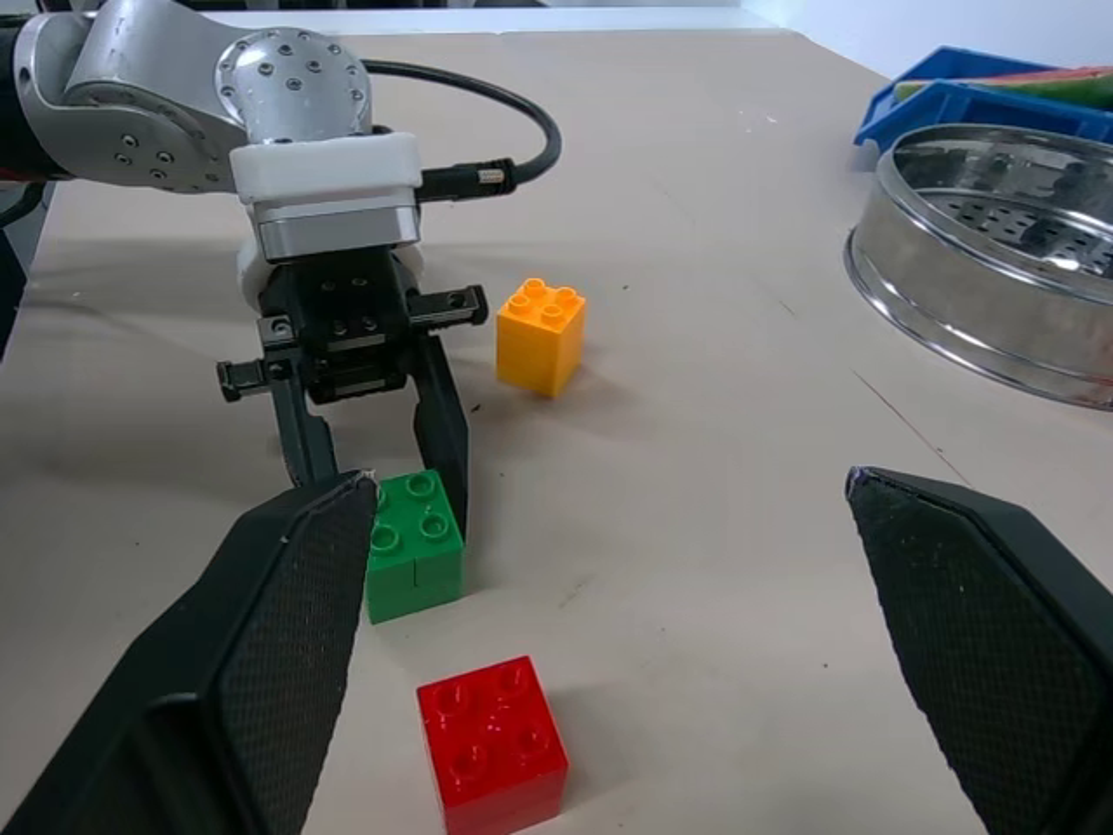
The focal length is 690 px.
Question: What's the length of the vector from the yellow-orange cube near (539, 334) to the green cube near (414, 566)?
Answer: 4.7 inches

Question: how wide the yellow-orange cube near (539, 334) is?
Answer: 1.5 inches

Question: From where this photo was taken, how far away is the green cube near (414, 566)?
Answer: 8.1 inches

Question: what is distance of the yellow-orange cube near (539, 334) to the camera
Answer: 11.3 inches

